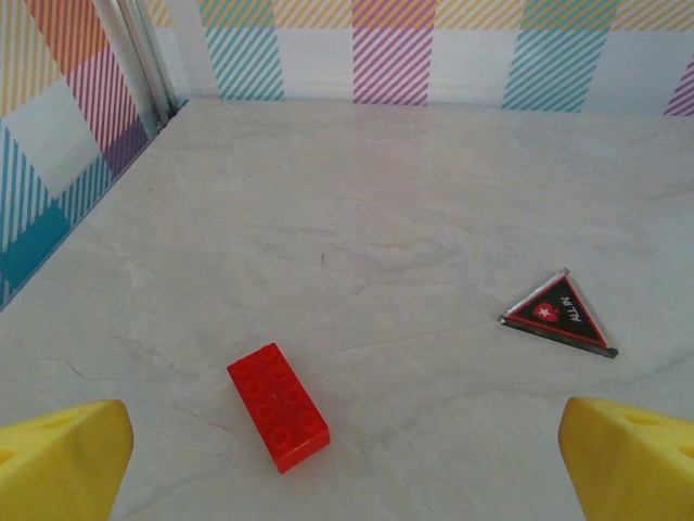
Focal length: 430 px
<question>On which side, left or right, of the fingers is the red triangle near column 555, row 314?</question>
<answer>right</answer>
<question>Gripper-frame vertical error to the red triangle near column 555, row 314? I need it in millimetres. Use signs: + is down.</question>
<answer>78</answer>
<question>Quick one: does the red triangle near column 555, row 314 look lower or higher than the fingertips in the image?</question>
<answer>higher</answer>
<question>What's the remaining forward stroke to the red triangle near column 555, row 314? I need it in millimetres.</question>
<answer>163</answer>
